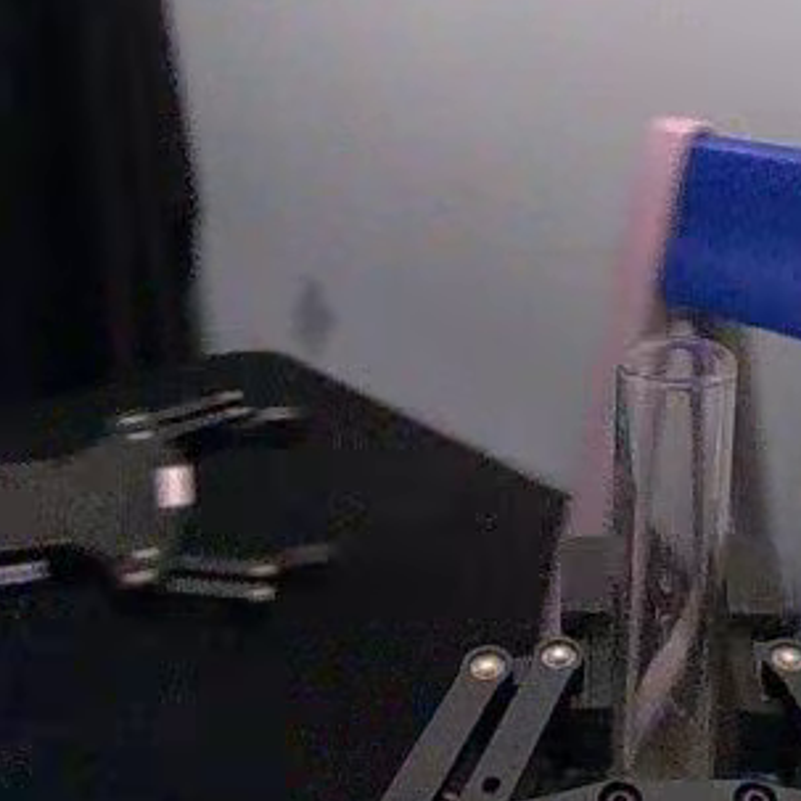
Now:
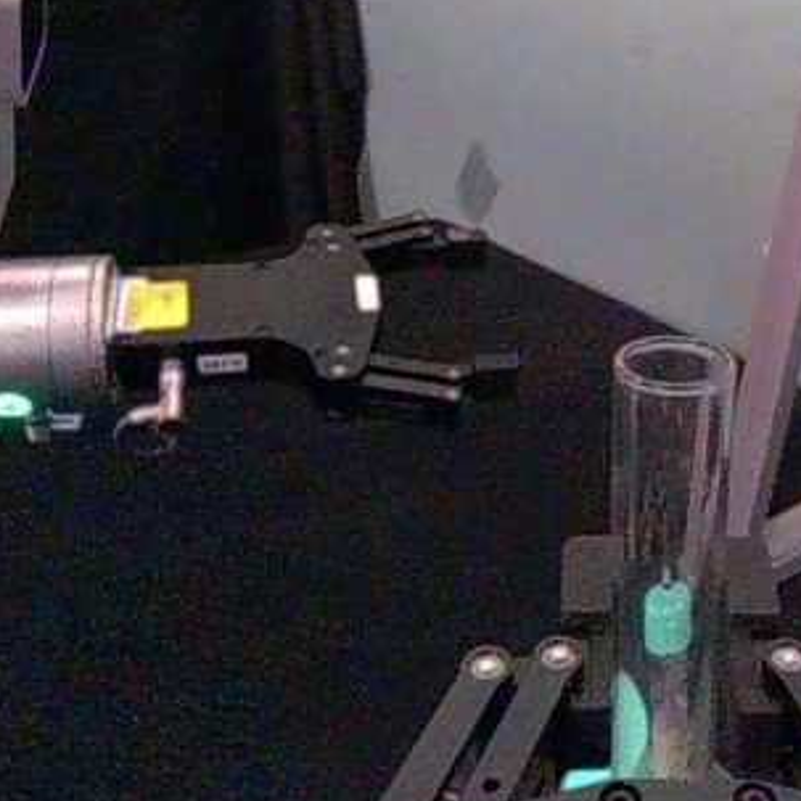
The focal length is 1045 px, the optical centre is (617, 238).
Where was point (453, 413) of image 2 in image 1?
[262, 612]
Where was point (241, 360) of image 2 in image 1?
[34, 569]
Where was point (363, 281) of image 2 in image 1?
[171, 473]
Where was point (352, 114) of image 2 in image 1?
[183, 242]
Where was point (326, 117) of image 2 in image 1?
[154, 245]
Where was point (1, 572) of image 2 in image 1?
out of view
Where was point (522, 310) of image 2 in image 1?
[356, 454]
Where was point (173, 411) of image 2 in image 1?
out of view
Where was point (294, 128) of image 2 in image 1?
[120, 257]
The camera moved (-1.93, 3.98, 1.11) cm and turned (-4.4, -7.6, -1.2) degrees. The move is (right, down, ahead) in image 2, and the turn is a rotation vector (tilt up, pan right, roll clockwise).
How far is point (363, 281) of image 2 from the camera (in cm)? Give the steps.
Same point in image 1: (171, 473)
Lens distortion: small
With the camera's turn undone = (171, 473) rotated by (4.4, 7.6, 1.2) degrees = (328, 374)
Parallax in y = 374 − 281 = 93 px
Pixels from centre = 374 − 238 = 136 px
Depth = (focal length × move down − pixels from centre × move ahead) ÷ parallax = (1045 × 3.98 − 136 × 1.11) ÷ 93 = (4159.1 − 150.96) ÷ 93 = 4008.14 ÷ 93 = 43.1 cm
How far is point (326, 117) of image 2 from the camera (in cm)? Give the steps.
Same point in image 1: (154, 245)
Lens distortion: small
With the camera's turn undone = (154, 245) rotated by (4.4, 7.6, 1.2) degrees = (311, 158)
Parallax in y = 158 − 117 = 41 px
Pixels from centre = 158 − 238 = -80 px
Depth = (focal length × move down − pixels from centre × move ahead) ÷ parallax = (1045 × 3.98 − (-80) × 1.11) ÷ 41 = (4159.1 − (-88.8)) ÷ 41 = 4247.9 ÷ 41 = 103.6 cm
